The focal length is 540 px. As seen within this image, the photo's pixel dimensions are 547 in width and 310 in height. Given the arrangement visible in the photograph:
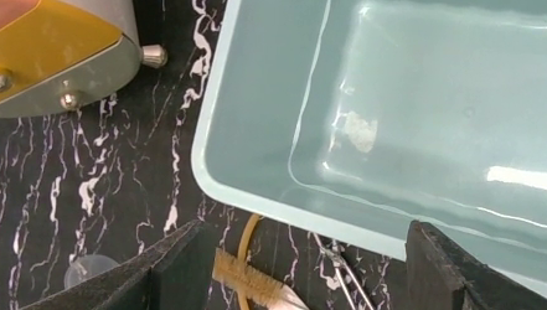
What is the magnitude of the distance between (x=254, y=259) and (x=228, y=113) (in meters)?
0.182

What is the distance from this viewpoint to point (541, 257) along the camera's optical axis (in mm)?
328

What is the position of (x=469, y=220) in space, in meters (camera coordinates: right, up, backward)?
(0.153, -0.051, -0.405)

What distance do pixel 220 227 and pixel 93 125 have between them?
211 millimetres

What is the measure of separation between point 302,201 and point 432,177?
12.7 cm

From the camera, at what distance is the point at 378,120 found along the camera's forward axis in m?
0.454

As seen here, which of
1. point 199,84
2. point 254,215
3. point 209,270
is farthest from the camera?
point 199,84

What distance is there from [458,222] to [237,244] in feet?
0.703

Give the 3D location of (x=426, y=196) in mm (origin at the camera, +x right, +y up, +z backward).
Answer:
(124, -34, -427)

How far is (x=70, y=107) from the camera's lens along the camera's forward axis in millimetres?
587

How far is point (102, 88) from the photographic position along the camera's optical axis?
574mm

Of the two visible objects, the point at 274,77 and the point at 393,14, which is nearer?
the point at 274,77

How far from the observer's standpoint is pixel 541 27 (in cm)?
39.2

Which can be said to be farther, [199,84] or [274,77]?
[199,84]

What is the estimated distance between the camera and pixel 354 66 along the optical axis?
1.544 feet

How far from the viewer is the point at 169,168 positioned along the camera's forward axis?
574 mm

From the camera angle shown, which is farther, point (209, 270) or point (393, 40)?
point (393, 40)

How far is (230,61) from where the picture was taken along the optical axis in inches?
14.59

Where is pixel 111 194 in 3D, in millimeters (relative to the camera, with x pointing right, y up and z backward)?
(-176, -43, -612)

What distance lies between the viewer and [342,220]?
31.9 cm

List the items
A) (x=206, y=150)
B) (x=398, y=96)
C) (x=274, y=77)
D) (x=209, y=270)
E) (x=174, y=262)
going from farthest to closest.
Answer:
1. (x=398, y=96)
2. (x=274, y=77)
3. (x=206, y=150)
4. (x=209, y=270)
5. (x=174, y=262)

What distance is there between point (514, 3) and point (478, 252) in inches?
7.97

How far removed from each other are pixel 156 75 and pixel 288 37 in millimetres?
225
